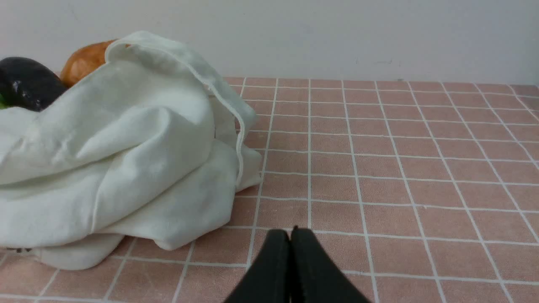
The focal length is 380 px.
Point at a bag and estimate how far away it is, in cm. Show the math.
Pixel: (118, 152)
Edges: (101, 61), (140, 237)
Span in the image = sqrt((140 - 101)^2 + (237 - 61)^2) = 180 px
Physical span ≈ 13.3 cm
Depth = focal length * physical span / span in the image = 380 * 13.3 / 180 = 28.1 cm
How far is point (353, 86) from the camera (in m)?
0.58
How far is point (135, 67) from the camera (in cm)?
30.0
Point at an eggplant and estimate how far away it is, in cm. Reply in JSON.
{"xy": [25, 82], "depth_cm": 31.6}
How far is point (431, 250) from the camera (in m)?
0.33
